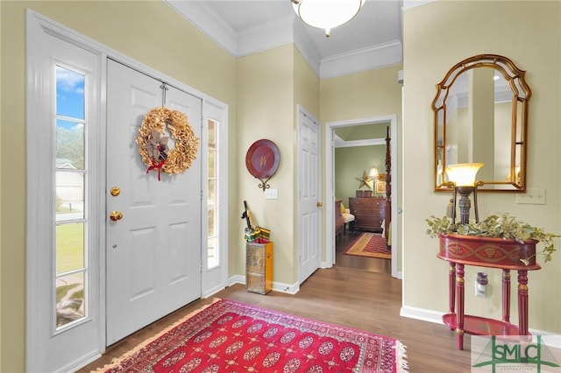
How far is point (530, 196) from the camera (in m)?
2.027
